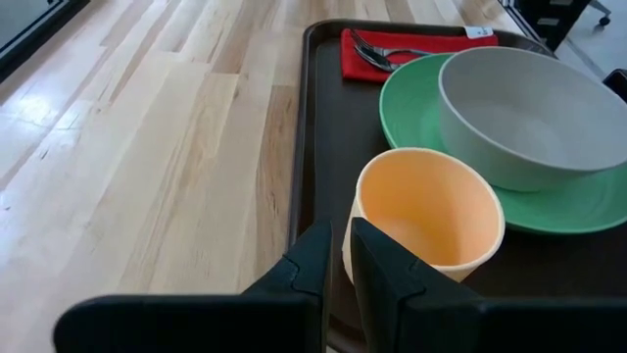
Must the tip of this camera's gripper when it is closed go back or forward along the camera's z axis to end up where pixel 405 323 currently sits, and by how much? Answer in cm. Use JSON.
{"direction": "back", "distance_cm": 4.8}

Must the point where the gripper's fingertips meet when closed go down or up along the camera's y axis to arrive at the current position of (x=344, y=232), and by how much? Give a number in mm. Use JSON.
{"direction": "down", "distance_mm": 27}

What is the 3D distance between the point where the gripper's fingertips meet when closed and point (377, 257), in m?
0.033

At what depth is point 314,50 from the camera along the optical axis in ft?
1.483

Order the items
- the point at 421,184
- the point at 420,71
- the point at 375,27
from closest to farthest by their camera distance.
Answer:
the point at 421,184 → the point at 420,71 → the point at 375,27

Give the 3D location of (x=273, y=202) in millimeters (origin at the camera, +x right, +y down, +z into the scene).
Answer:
(-38, 21, 291)

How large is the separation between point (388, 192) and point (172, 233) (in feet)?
0.591

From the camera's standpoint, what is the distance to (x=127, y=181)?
0.296 m

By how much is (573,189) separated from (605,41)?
119.38 inches

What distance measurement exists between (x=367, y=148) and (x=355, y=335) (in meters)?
0.187

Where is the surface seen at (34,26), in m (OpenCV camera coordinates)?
(-0.380, -0.205, 0.424)

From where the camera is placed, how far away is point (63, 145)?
0.319 meters

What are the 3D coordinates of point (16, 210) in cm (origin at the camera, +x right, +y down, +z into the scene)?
(-25.9, 2.7, 27.0)

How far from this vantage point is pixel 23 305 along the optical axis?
0.733 ft

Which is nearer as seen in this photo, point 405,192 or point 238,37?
point 405,192

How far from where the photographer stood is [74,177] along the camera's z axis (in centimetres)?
29.5

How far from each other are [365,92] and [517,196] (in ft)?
0.678

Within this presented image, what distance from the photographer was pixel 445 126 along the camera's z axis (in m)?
0.299

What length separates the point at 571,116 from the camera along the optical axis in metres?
0.323

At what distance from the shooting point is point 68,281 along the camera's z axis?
0.236m

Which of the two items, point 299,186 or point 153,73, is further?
point 153,73

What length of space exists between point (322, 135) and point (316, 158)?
33 millimetres

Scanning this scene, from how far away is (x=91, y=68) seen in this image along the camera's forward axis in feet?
1.326

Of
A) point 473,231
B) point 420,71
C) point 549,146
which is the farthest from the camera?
point 420,71

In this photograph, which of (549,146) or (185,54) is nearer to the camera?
(549,146)

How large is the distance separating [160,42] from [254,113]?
0.212 meters

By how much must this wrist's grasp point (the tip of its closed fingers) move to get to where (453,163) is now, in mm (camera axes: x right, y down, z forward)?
(80, -29, 99)
